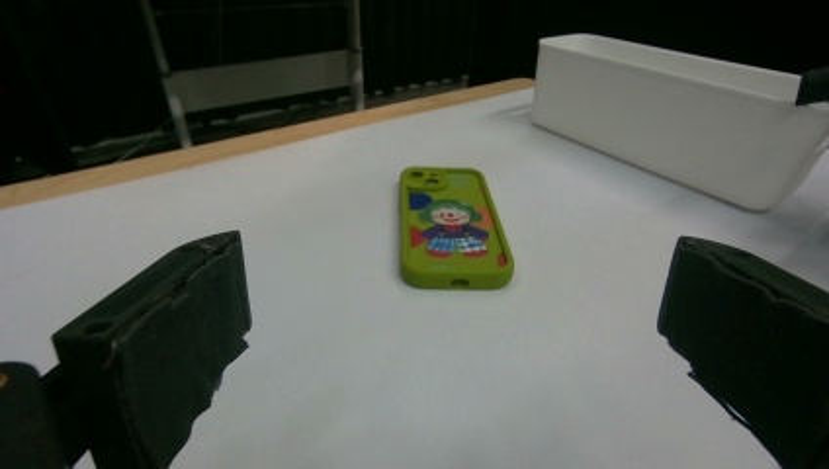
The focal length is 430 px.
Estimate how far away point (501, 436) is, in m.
0.195
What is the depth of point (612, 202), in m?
0.374
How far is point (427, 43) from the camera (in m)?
2.549
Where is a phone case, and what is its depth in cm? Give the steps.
Position in the image: (456, 256)
Opposite edges: (401, 227), (501, 227)
Size in the image = 501 − 401 = 100 px
Physical size ≈ 7.3 cm
Distance from the camera = focal length × physical size / size in the image = 430 × 7.3 / 100 = 31.4 cm
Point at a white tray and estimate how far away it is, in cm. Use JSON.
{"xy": [695, 116], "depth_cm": 37.0}
